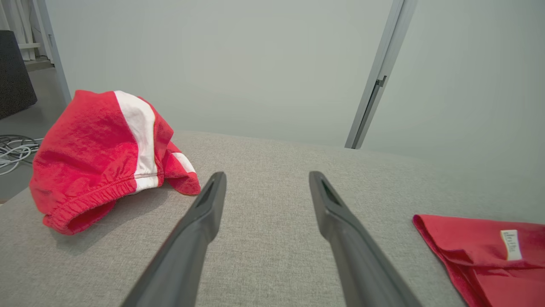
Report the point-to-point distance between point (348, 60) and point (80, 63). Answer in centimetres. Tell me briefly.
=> About 79.5 centimeters apart.
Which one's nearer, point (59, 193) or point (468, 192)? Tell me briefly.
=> Point (59, 193).
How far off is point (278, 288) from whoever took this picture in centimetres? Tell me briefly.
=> 17.8 centimeters from the camera.
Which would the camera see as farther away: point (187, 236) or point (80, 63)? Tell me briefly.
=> Point (80, 63), by depth.
